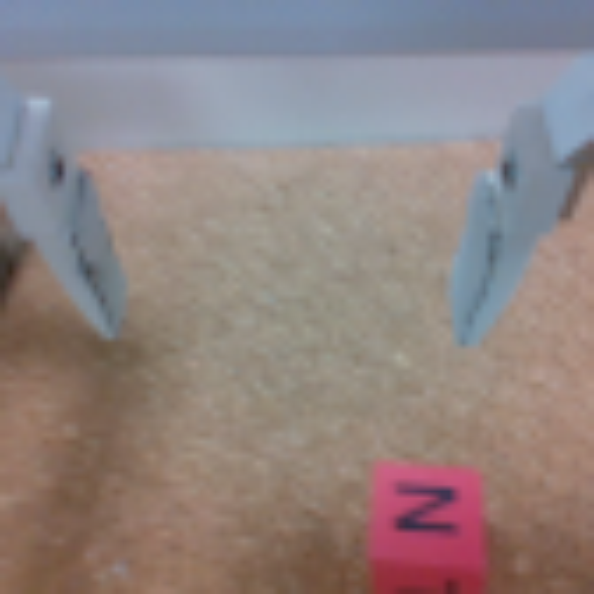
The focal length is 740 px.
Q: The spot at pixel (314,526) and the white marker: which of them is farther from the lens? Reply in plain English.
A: There isn't a white marker in this view.
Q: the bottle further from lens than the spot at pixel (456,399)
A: No bottle in view, so I can't say.
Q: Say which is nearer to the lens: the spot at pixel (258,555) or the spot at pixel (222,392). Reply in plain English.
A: Depth-wise, of the spot at pixel (258,555) and the spot at pixel (222,392), the nearer is the spot at pixel (258,555).
